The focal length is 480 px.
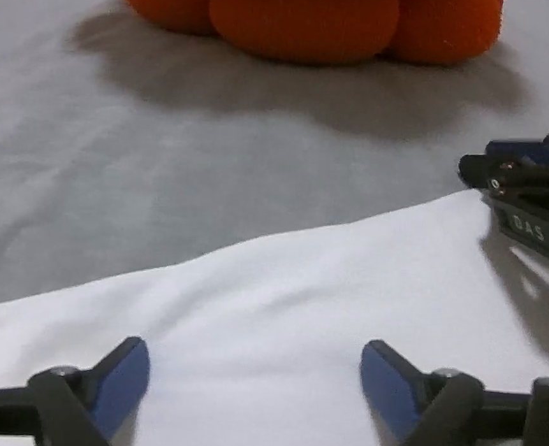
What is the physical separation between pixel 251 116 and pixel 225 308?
13.7cm

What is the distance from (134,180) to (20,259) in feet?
0.219

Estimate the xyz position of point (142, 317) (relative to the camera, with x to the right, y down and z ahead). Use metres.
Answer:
(-0.047, 0.033, 0.162)

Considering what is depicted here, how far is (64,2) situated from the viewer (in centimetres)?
43.3

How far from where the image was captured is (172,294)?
16.9 centimetres

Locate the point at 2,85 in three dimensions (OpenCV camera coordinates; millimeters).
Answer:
(-192, -100, 290)

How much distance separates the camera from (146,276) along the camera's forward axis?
173mm

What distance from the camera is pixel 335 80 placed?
12.36 inches

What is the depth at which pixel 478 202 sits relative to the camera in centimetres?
22.3

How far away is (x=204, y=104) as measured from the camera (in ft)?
0.907

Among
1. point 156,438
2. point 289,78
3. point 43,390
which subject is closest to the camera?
point 43,390

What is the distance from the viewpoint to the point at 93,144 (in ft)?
0.788

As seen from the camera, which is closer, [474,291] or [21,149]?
[474,291]

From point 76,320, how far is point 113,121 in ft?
0.454

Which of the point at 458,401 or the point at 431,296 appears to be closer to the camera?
the point at 458,401

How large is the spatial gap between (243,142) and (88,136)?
8.5 cm

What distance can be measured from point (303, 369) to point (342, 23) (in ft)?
0.784

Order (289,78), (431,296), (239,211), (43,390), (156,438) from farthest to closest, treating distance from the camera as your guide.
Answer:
(289,78), (239,211), (431,296), (156,438), (43,390)

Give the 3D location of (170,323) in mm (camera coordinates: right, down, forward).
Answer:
(-36, 35, 161)

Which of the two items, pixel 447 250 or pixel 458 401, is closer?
pixel 458 401

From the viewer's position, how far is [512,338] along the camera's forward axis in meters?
0.163

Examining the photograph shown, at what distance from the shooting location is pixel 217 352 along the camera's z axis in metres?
0.155

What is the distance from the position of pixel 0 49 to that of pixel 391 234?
0.350m
